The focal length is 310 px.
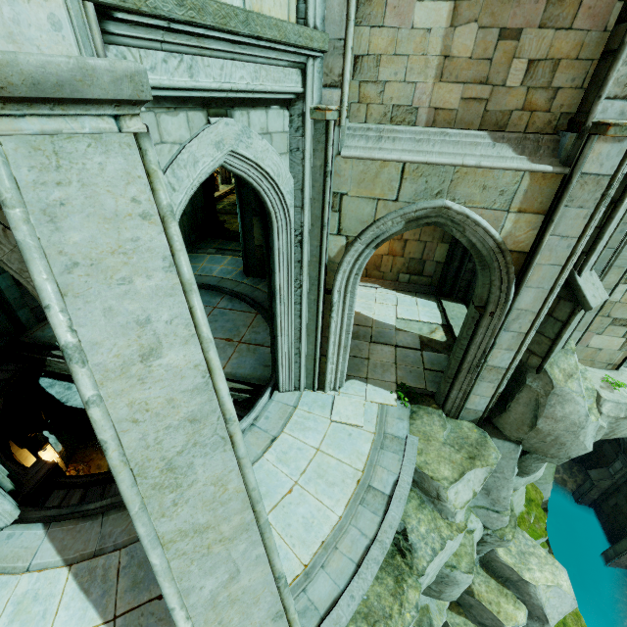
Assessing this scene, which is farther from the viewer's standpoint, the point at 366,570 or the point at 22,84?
the point at 366,570

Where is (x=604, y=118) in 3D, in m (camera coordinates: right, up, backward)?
(3.96, 2.66, -4.26)

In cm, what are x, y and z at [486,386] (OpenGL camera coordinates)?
(392, -166, -711)

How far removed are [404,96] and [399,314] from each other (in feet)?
24.4

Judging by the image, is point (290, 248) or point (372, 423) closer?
point (290, 248)

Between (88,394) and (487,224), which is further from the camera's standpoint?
(487,224)

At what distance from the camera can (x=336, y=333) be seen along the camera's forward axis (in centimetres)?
720

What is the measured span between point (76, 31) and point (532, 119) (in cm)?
577

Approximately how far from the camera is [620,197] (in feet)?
16.6

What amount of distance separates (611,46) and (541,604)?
15.3 m

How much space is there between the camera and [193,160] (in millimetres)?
3668

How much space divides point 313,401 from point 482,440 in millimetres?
4079

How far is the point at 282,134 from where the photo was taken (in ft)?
15.9

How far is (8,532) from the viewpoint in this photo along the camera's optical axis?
548cm

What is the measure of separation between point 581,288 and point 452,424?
4067mm

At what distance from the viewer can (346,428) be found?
7438mm

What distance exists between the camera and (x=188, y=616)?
2.25 meters

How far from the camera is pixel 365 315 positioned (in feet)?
36.6

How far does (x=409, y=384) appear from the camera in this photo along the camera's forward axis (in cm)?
858

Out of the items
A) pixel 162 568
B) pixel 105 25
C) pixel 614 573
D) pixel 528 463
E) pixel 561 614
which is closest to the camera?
pixel 162 568

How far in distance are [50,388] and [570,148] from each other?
1459 centimetres

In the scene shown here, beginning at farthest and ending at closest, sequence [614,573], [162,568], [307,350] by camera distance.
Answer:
[614,573], [307,350], [162,568]

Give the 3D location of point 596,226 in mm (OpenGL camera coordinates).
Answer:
(4867, 1493, -5398)
